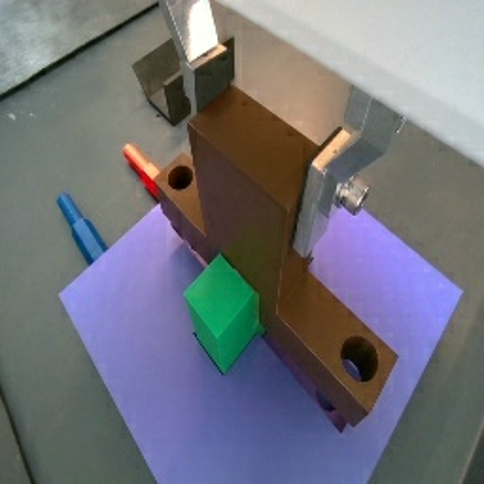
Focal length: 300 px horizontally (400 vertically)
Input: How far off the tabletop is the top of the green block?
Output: Approximately 4.2 inches
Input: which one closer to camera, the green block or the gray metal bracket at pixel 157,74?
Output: The green block
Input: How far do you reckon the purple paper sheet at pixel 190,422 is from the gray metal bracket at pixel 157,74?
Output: Approximately 14.6 inches
